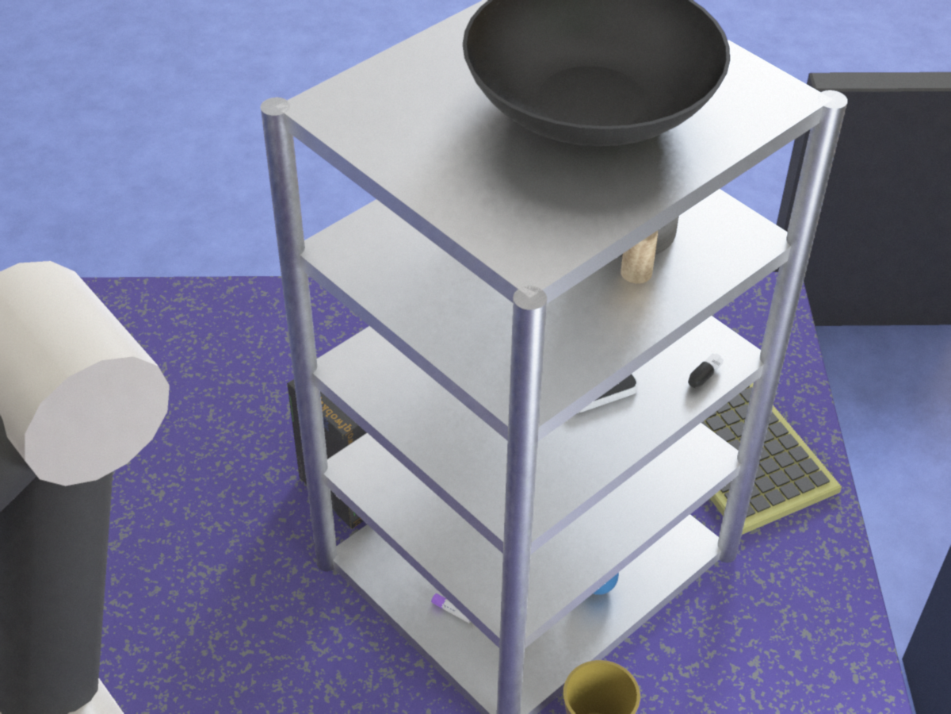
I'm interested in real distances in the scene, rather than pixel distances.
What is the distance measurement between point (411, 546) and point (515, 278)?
438mm

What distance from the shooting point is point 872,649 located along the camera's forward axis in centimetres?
141.5

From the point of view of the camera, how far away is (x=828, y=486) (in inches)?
60.41

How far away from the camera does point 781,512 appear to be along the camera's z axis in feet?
4.963

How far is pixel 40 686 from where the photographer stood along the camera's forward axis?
1.107 m

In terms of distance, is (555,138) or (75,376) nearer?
(75,376)

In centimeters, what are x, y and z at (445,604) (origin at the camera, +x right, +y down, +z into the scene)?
(-2.9, 24.2, 141.5)

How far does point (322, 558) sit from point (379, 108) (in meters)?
0.561

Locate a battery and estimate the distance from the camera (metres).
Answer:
(448,606), 1.414 metres

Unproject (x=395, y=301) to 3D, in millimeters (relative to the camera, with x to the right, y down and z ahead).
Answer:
(-62, -43, 1118)

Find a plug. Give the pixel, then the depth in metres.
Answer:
[704, 370], 1.243 metres

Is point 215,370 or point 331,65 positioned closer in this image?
point 215,370

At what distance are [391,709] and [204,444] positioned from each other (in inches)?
15.34

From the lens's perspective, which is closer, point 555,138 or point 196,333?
point 555,138

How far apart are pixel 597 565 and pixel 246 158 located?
2278 mm

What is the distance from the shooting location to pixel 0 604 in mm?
1071

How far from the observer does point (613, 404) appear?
1.234m

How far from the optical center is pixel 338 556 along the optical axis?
1.465 meters

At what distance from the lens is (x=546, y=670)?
1.377 metres
